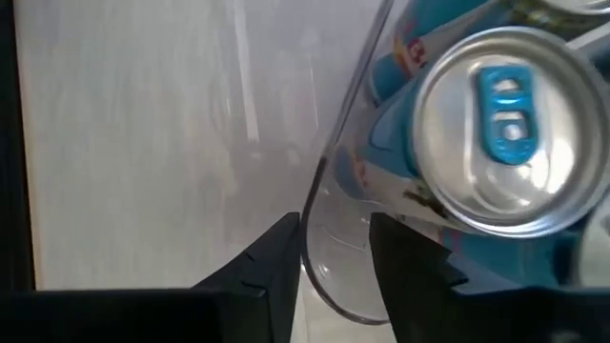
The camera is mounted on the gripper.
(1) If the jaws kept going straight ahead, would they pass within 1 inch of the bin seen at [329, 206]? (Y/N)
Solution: N
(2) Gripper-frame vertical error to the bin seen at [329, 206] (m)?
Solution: down by 0.040
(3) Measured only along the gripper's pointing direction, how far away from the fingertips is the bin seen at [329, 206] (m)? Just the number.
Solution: 0.096
